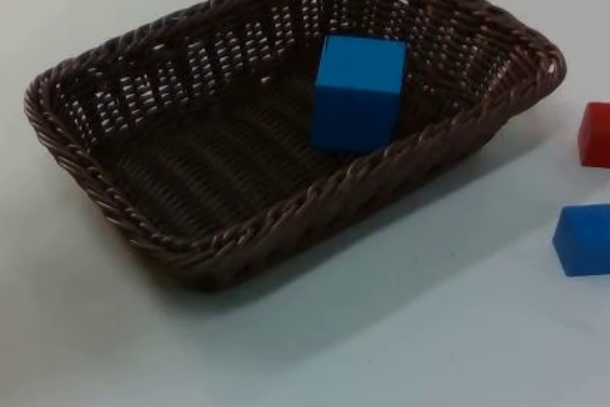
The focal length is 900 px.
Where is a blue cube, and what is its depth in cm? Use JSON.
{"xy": [359, 83], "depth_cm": 53.8}
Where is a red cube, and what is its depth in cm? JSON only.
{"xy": [609, 135], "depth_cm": 55.7}
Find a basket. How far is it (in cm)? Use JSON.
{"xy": [178, 122], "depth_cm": 60.9}
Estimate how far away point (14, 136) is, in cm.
62.1
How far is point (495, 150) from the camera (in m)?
0.591
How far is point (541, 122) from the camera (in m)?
0.608
